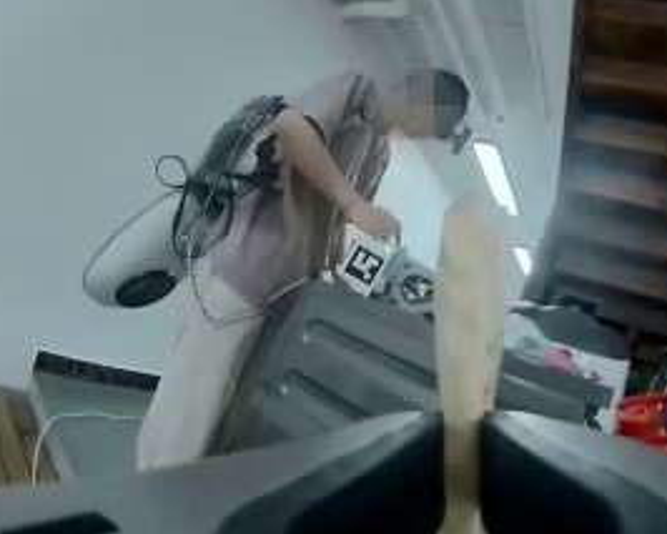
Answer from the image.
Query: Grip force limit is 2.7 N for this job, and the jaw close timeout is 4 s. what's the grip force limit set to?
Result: 2.7 N
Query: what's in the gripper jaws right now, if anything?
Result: a long, thin tan item
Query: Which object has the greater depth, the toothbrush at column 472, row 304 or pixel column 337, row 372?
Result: pixel column 337, row 372
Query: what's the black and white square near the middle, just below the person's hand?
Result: a fiducial marker
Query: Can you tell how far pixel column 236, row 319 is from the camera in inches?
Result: around 34.0 in
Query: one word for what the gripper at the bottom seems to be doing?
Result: grasping
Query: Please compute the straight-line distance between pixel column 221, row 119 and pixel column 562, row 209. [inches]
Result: around 70.1 in
